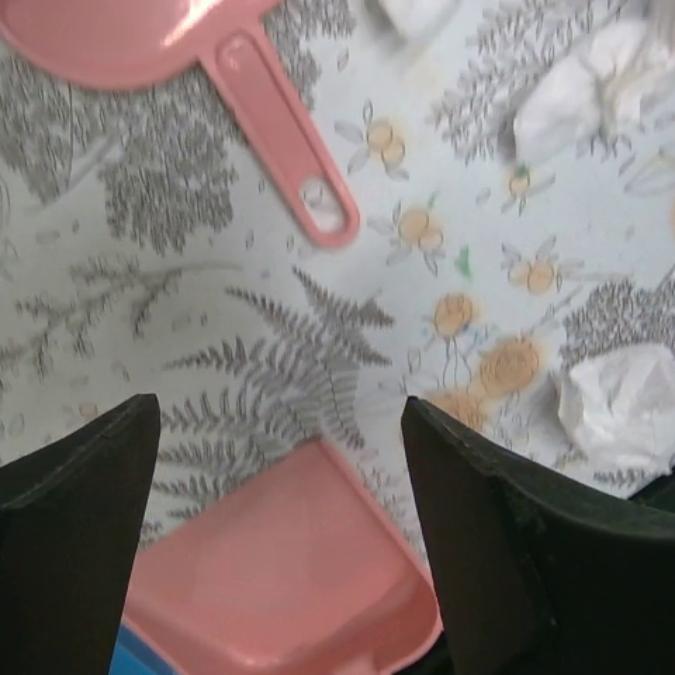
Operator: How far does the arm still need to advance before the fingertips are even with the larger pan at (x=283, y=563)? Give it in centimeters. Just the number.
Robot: 1.3
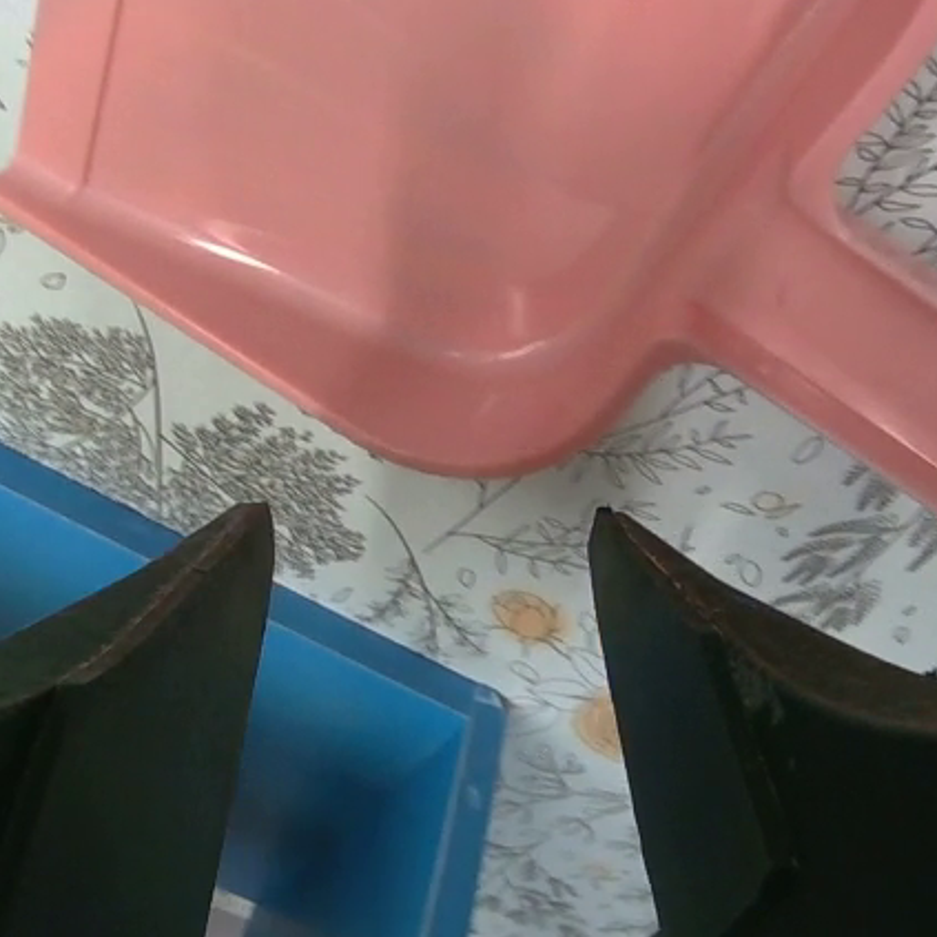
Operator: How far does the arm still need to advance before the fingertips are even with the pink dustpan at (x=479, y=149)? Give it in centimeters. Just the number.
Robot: 5.4
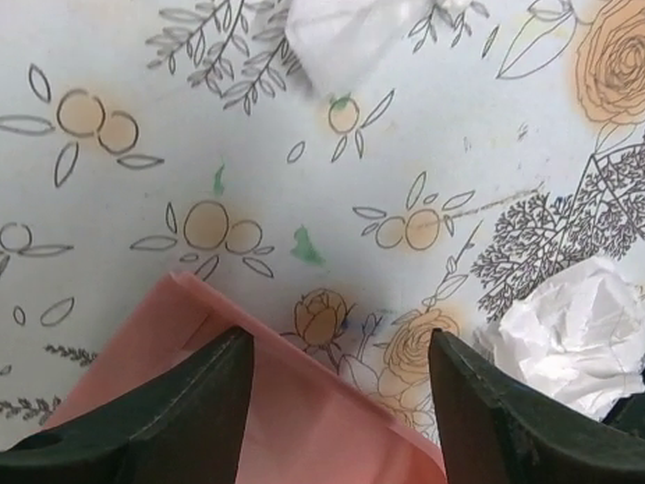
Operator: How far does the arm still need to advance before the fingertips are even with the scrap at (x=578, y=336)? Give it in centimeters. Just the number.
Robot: 3.0
